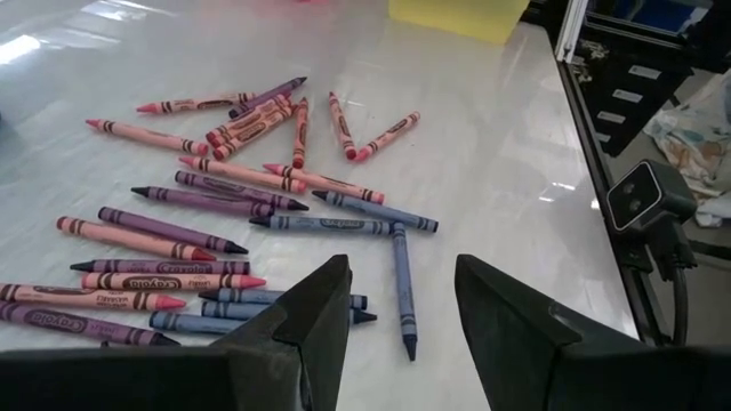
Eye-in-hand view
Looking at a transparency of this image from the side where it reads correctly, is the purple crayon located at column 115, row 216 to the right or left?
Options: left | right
left
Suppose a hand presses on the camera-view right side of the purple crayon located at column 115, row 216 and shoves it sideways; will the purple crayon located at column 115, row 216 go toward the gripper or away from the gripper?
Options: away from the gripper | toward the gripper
away from the gripper
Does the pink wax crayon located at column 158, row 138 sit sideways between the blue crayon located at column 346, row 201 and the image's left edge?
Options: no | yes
yes
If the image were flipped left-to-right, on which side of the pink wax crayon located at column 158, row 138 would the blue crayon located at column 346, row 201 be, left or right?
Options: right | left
left
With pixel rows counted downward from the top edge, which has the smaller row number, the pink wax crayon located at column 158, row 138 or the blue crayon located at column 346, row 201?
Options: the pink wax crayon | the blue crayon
the pink wax crayon
